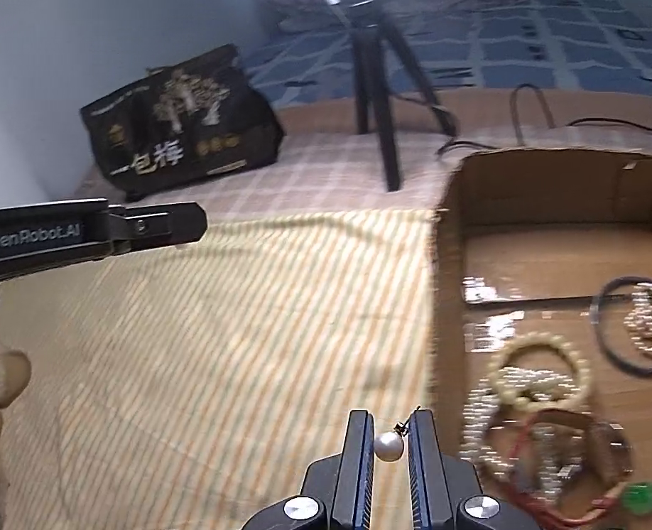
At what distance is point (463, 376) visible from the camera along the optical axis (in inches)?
8.78

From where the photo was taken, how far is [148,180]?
523 millimetres

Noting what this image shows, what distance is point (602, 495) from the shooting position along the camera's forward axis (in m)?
0.153

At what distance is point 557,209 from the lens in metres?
0.289

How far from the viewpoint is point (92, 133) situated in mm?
494

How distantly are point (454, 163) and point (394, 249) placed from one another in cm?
13.0

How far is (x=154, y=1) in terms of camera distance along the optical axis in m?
0.760

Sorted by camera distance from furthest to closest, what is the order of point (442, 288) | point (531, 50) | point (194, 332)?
point (531, 50) → point (194, 332) → point (442, 288)

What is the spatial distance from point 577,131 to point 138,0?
2.744 ft

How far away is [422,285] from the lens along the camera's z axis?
295mm

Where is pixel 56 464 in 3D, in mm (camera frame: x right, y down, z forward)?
(-224, 149, 276)

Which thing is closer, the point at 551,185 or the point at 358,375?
the point at 358,375

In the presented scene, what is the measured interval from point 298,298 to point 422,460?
9.30 inches

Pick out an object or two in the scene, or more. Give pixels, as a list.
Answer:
- beaded bracelet [538,382]

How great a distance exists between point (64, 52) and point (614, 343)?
2.769 feet

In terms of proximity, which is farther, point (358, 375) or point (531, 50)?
point (531, 50)

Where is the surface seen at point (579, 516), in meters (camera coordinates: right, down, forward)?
(0.115, 0.116, 0.152)

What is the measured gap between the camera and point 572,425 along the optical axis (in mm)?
173
